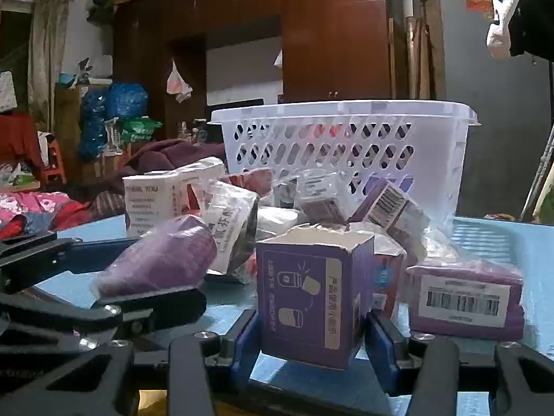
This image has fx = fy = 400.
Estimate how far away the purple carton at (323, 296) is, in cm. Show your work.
True span ≈ 3.9 cm
Edges: (257, 289), (369, 302)
Apparent span = sqrt((369 - 257)^2 + (302 - 289)^2) = 113 px
Distance = focal length * true span / apparent span = 400 * 3.9 / 113 = 13.8 cm
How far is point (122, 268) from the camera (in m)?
0.176
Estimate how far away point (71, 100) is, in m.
3.169
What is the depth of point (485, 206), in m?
2.628
